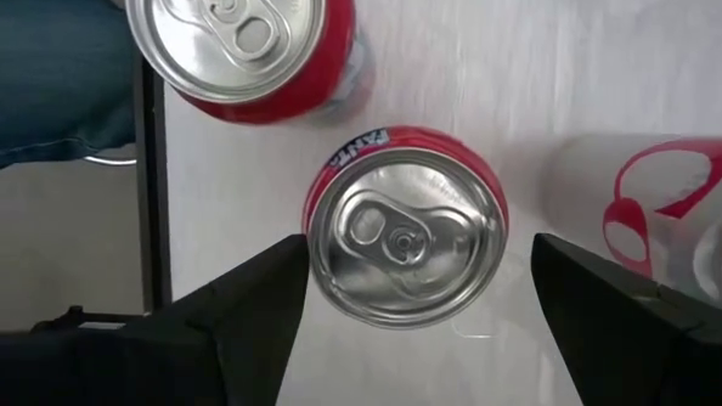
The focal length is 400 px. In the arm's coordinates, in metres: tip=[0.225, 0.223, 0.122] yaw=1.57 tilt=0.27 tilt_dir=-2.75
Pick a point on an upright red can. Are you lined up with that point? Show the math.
Upright red can: at (404, 238)
Going straight down, the gripper lands at: (424, 255)
Offset right in the image ≈ -0.005 m
Offset up in the image ≈ 0.005 m
Image right, in the arm's axes = (cos(yaw), sin(yaw)) = (cos(1.57), sin(1.57)) = (0.001, 1.000)
Image up, in the arm's axes = (-sin(yaw), cos(yaw)) = (-1.000, 0.001)
Move = offset right * image right + offset up * image up = -0.005 * (0.001, 1.000) + 0.005 * (-1.000, 0.001) = (-0.005, -0.005) m
Goal = tip + move = (0.225, 0.223) + (-0.005, -0.005) = (0.220, 0.218) m
Distance to move = sqrt((-0.005)^2 + (-0.005)^2) = 0.007 m
Lined up (within 0.02 m)? 0.007 < 0.02, so yes
